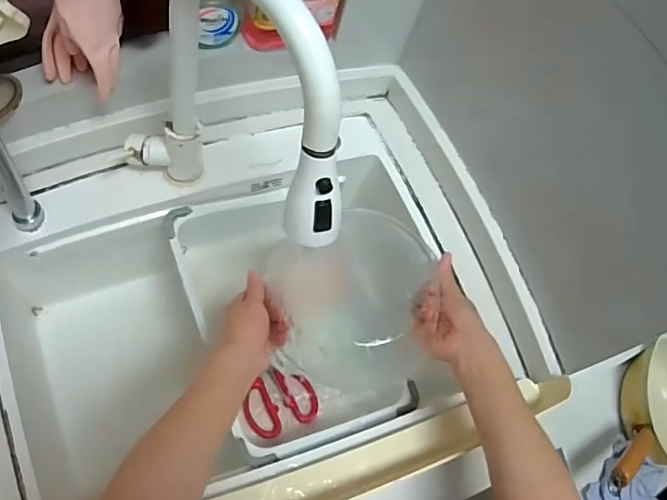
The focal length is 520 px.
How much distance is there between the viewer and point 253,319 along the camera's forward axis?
51.1 cm

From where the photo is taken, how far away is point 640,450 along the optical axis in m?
0.542

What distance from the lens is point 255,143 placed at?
0.710 m

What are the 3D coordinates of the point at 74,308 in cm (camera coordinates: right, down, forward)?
(-39.0, 8.2, 71.7)

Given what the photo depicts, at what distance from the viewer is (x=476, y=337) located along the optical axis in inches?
20.27

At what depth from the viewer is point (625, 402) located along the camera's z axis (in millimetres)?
678

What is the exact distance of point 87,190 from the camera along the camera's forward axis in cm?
62.6

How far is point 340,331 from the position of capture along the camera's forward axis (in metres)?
0.706

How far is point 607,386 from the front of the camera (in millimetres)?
670

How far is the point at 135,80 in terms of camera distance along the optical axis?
2.024 feet
